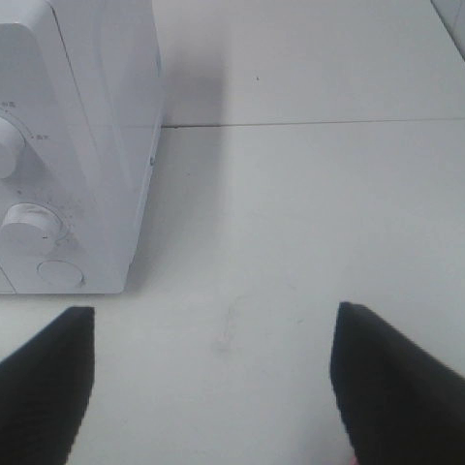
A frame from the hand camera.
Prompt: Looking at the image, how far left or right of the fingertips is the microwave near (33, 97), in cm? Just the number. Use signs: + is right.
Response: -9.6

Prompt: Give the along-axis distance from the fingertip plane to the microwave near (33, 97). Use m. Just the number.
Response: 0.174

